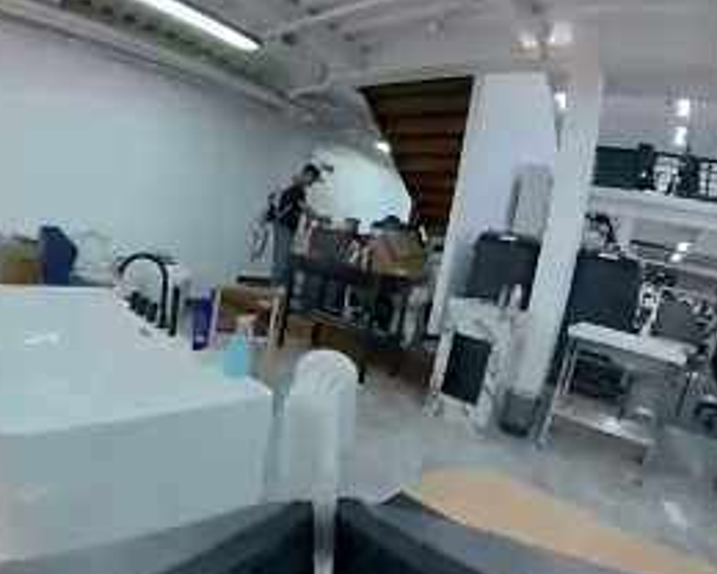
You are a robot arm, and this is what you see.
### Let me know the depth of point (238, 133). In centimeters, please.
467.6 cm

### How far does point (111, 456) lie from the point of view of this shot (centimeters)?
80.6 cm

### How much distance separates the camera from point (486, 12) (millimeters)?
2773 mm

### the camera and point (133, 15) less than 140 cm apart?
No

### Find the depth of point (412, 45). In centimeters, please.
342.1 cm

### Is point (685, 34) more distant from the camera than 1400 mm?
Yes

